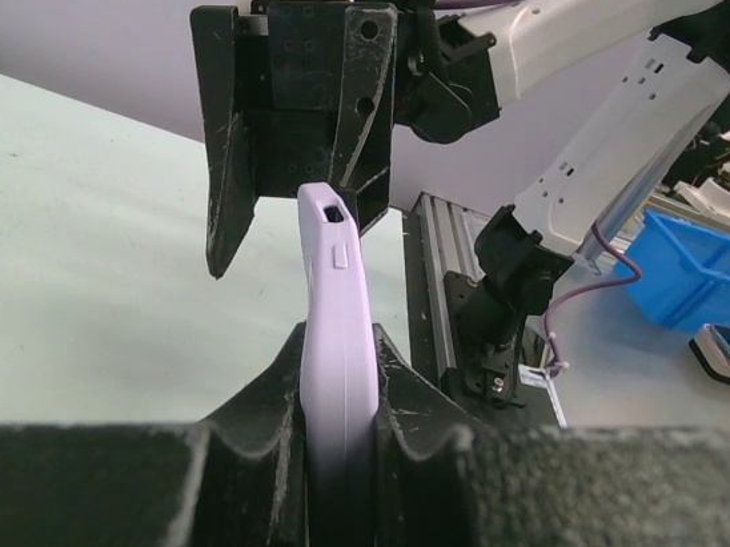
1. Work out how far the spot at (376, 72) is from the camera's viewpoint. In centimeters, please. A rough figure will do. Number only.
23
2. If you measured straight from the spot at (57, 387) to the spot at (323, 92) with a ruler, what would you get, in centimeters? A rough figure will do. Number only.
29
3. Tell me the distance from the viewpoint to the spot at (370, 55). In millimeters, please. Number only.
225
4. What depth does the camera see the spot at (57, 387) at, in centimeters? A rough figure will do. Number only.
37
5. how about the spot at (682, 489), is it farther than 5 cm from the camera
Nope
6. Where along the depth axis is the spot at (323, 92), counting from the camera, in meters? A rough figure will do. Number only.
0.25
